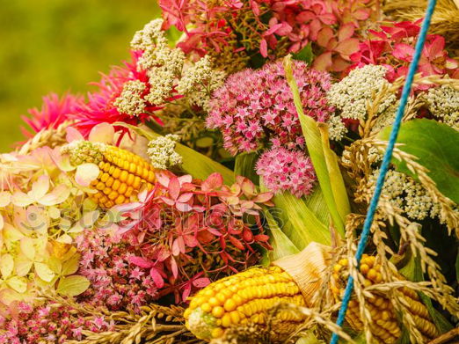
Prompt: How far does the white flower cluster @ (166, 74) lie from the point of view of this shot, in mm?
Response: I'd estimate 709 millimetres.

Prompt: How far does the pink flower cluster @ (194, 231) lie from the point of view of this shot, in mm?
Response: I'd estimate 659 millimetres.

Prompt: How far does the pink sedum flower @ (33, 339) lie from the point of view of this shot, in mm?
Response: I'd estimate 660 millimetres.

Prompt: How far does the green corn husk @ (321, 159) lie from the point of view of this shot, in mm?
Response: I'd estimate 660 millimetres.

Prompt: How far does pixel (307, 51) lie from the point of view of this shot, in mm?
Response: I'd estimate 727 millimetres.

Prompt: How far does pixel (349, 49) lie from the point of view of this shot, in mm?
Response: I'd estimate 722 millimetres.

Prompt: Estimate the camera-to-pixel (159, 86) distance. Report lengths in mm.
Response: Estimated at 709 millimetres.

